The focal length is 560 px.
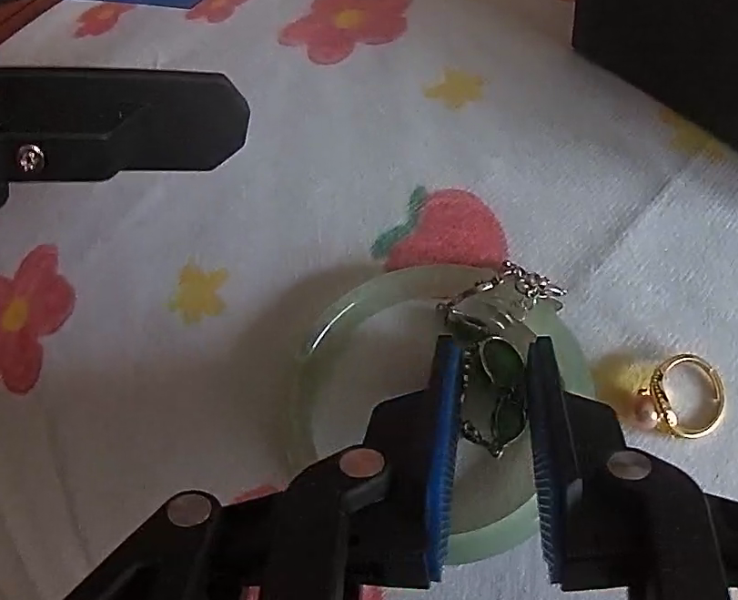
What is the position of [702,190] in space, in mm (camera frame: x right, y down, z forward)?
(98, -31, 142)

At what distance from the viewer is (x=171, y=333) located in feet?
0.503

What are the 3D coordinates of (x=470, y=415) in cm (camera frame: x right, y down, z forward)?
(2.3, 2.7, 12.6)

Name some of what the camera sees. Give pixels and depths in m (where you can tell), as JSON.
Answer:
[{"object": "gold ring", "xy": [684, 394]}, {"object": "silver pendant", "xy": [498, 361], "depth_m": 0.124}, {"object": "bed", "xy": [498, 169], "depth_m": 0.159}, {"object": "jade bangle", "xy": [334, 333]}]

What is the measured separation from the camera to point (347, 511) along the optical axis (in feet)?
0.254

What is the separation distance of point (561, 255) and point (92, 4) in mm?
300

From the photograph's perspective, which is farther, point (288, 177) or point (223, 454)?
point (288, 177)

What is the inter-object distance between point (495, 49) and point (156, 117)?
0.464 feet

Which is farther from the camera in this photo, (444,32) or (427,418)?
(444,32)

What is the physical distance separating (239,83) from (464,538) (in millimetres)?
174

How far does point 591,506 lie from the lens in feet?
0.241

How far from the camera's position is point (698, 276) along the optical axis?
0.427ft

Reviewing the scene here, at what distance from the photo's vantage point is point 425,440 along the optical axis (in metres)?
0.091

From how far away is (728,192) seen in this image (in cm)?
14.0

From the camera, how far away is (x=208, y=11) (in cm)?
23.6

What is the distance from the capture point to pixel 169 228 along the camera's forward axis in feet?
0.564

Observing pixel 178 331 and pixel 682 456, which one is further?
pixel 178 331

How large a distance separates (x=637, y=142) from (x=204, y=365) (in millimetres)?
144
